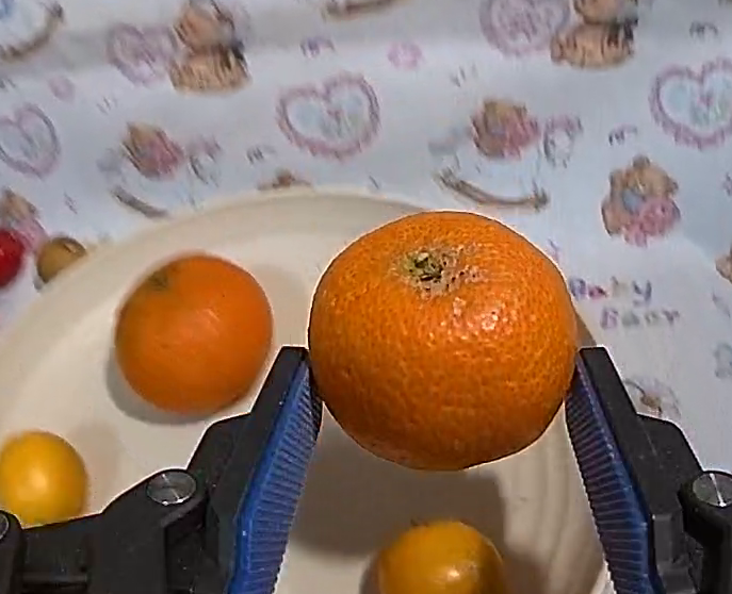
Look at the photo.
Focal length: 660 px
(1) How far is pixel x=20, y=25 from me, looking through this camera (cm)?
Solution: 20.2 cm
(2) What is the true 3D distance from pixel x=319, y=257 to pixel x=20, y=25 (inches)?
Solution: 5.6 in
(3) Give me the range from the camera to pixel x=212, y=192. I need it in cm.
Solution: 24.9 cm
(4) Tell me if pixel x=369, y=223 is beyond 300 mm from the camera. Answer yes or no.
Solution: no
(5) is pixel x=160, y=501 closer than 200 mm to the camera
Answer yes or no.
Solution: yes
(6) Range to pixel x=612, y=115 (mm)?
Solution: 212 mm
